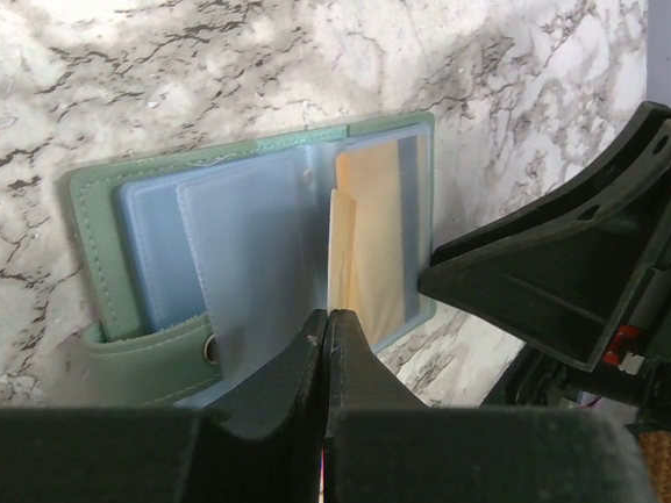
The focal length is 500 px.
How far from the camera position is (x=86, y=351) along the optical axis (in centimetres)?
14.0

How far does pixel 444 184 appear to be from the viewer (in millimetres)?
259

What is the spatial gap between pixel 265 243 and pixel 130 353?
5.5 centimetres

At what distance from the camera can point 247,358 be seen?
0.571 ft

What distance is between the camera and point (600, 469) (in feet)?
0.100

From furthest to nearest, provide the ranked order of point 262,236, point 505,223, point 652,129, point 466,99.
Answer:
point 466,99 > point 505,223 > point 652,129 > point 262,236

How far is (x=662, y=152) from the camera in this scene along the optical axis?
17.2 cm

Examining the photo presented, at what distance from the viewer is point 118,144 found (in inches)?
5.48

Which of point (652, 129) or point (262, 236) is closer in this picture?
point (262, 236)

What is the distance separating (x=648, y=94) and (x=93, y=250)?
595 mm

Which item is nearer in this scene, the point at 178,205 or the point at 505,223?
the point at 178,205

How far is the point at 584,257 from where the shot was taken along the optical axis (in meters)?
0.196

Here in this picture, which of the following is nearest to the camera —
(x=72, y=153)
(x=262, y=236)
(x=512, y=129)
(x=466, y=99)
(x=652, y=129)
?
(x=72, y=153)

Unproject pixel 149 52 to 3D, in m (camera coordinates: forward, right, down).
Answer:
(0.142, -0.052, -0.055)

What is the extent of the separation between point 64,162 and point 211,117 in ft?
0.148

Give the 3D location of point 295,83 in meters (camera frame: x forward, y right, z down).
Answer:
(0.181, -0.014, -0.060)

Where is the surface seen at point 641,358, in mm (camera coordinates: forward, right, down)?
(193, 121, 42)

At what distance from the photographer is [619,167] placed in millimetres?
209

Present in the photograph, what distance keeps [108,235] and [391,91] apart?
0.134 m

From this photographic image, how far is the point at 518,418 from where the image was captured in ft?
0.108

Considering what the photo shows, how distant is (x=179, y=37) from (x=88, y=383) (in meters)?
0.102

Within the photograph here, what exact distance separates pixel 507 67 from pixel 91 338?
0.260m

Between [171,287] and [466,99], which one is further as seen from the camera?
[466,99]
